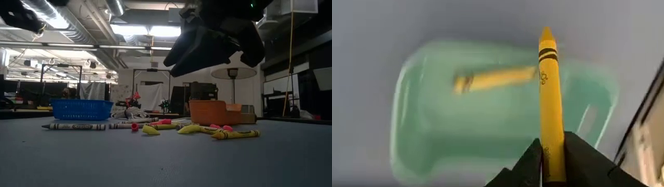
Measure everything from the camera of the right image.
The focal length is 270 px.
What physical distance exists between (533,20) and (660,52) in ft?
0.497

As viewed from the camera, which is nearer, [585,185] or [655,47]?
[585,185]

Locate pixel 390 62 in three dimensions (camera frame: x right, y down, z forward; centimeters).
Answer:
(-8.3, -2.4, 21.4)

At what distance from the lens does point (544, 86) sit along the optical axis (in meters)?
0.107

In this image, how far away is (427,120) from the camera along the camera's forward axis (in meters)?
0.241

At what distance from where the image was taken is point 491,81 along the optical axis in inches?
9.46

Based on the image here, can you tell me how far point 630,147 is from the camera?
1.008 ft

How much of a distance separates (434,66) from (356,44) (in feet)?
0.188

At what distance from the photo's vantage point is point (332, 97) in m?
0.216

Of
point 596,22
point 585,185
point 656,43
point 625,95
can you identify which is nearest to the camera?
point 585,185

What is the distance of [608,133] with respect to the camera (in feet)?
1.018

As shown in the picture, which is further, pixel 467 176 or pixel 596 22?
pixel 467 176

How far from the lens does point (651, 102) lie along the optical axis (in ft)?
0.980

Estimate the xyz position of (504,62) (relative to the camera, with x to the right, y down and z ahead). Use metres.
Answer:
(0.006, -0.027, 0.235)

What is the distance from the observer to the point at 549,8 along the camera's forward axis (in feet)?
0.736

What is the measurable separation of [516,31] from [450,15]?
0.182 feet

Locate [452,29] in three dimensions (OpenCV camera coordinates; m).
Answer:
(-0.035, -0.050, 0.213)

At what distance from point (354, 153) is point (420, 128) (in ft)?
0.208

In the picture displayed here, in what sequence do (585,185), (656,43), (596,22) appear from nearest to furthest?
(585,185), (596,22), (656,43)

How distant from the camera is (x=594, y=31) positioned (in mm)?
244

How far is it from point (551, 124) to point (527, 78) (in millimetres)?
151

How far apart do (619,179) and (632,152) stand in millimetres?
274

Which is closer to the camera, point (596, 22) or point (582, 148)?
point (582, 148)
